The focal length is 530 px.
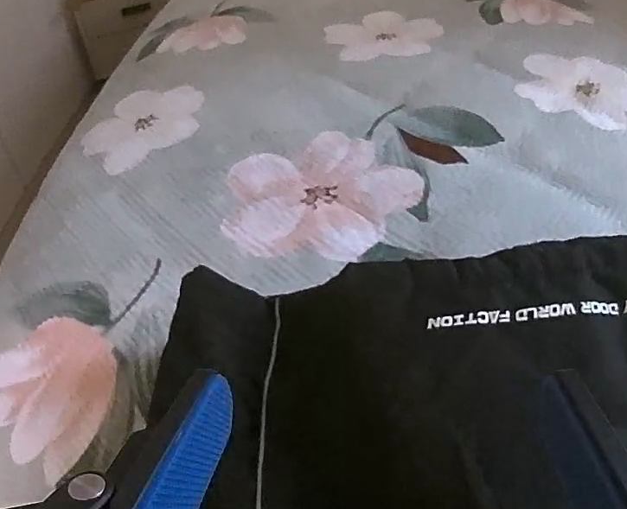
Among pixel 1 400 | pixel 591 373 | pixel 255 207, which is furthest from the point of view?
pixel 255 207

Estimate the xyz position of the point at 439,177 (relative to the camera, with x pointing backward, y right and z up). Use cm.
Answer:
(-55.9, 13.5, 8.3)

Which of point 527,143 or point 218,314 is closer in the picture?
point 218,314

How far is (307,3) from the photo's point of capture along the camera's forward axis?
3.075ft

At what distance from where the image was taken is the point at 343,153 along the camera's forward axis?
606 mm

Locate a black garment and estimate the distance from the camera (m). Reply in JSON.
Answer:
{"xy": [489, 423], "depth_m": 0.274}

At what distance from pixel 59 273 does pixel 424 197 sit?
15.73 inches

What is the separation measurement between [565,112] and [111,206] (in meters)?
0.57

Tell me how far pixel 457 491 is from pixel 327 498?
0.07 meters

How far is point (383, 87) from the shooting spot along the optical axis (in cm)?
69.5

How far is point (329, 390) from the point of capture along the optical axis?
0.32 m

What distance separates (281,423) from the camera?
0.32m

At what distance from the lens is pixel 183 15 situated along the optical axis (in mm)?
982

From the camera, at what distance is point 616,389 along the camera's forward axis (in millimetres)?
273

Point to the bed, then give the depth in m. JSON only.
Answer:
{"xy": [402, 78], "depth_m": 0.705}

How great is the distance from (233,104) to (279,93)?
0.07 meters

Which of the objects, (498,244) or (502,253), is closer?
(502,253)

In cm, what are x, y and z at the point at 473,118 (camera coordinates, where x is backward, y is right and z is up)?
(-62.6, 19.6, 16.9)

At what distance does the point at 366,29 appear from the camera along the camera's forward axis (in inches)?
32.71
